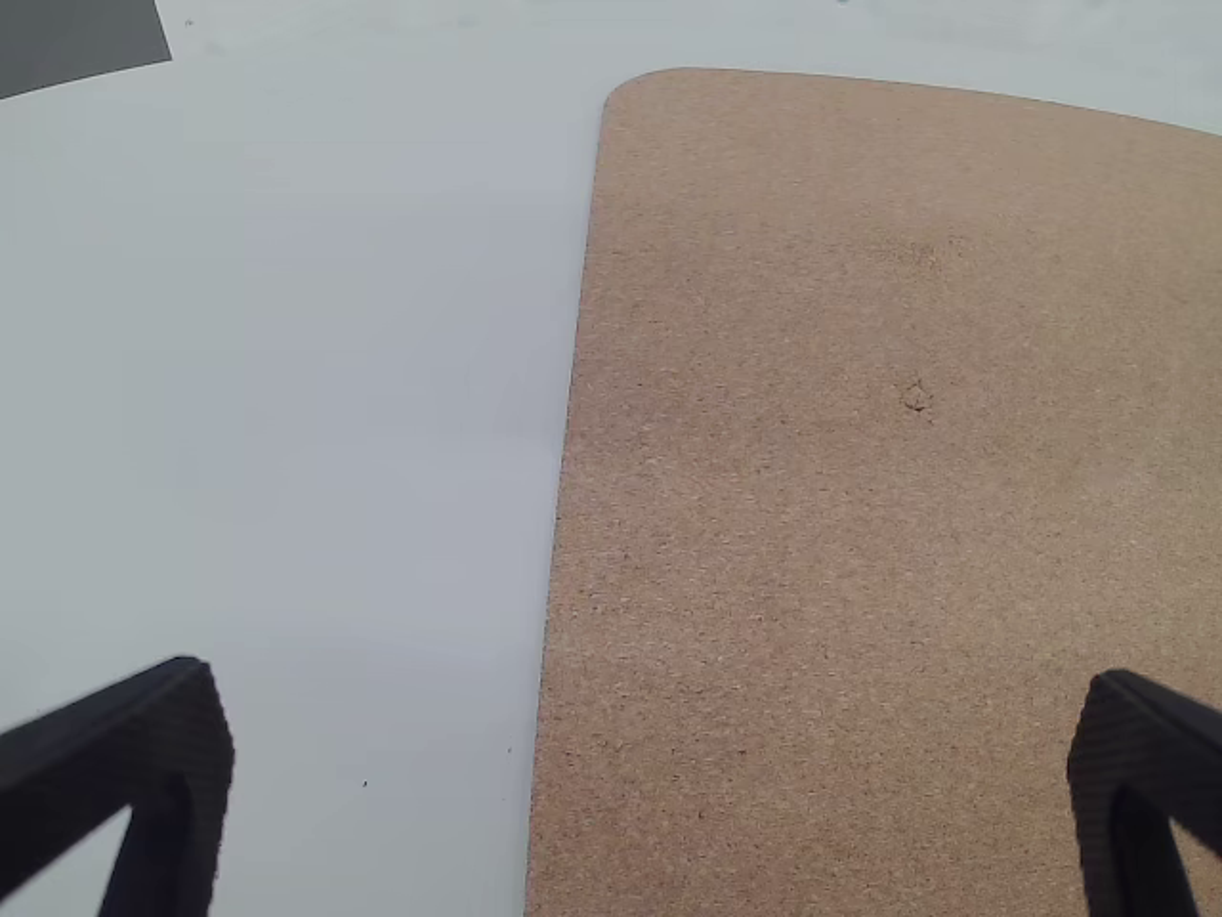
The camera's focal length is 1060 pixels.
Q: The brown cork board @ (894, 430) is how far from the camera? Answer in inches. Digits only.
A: 13.9
